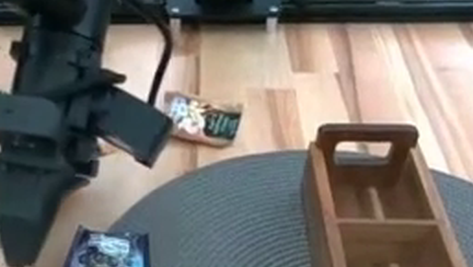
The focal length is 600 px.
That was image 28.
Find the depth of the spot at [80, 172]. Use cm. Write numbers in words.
forty-three centimetres
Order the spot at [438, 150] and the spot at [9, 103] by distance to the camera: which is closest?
the spot at [9, 103]
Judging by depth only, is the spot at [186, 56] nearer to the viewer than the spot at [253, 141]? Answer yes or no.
no
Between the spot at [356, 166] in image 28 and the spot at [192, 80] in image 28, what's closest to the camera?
the spot at [356, 166] in image 28
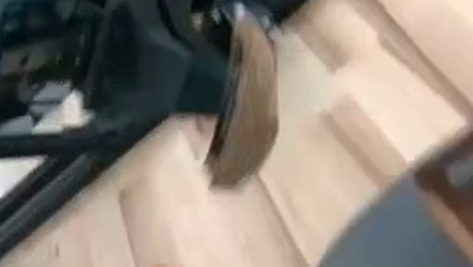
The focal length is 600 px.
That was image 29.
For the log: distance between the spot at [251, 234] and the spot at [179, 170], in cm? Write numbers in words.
twelve centimetres
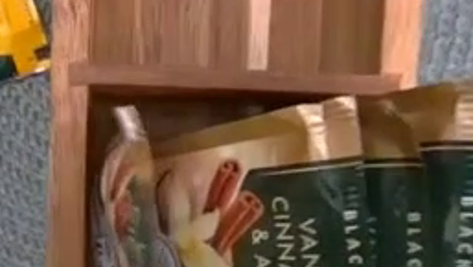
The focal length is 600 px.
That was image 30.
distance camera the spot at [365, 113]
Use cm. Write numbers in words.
thirteen centimetres
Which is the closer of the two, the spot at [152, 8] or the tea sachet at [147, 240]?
the tea sachet at [147, 240]
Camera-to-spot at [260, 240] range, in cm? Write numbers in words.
thirteen centimetres
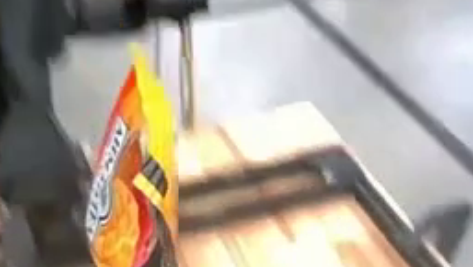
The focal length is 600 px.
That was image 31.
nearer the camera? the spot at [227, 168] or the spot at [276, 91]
the spot at [227, 168]
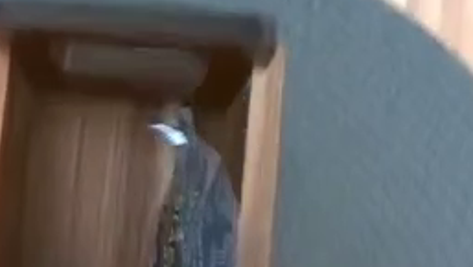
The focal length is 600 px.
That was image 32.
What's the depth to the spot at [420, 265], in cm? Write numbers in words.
twenty-one centimetres
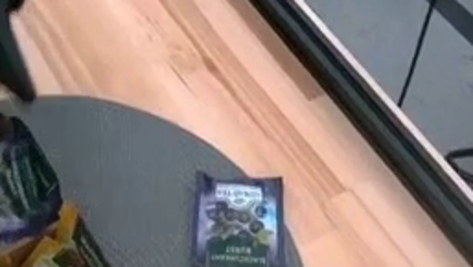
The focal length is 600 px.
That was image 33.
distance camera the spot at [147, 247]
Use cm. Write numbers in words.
forty centimetres
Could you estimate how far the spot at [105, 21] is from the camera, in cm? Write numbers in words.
fifty-one centimetres
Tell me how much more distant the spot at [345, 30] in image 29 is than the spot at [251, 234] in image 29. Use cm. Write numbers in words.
eight centimetres
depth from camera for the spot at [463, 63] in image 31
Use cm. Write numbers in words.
two hundred seventy-two centimetres
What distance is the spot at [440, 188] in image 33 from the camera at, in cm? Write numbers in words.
forty-five centimetres
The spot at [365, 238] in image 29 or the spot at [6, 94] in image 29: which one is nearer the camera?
the spot at [6, 94] in image 29
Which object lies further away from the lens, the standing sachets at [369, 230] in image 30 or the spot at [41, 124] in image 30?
the spot at [41, 124] in image 30
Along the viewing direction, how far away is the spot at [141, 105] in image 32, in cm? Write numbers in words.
nineteen centimetres
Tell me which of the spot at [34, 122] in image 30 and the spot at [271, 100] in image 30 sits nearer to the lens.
the spot at [271, 100] in image 30
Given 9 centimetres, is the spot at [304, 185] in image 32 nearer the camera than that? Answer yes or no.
no
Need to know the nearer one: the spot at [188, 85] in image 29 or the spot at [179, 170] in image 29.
the spot at [188, 85] in image 29
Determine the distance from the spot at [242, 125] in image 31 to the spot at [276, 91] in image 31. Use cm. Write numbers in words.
one hundred sixty-six centimetres
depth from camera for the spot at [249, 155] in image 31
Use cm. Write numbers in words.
eighty-one centimetres
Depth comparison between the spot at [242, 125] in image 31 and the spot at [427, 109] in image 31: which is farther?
the spot at [427, 109] in image 31
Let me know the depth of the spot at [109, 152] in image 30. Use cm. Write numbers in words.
thirteen centimetres
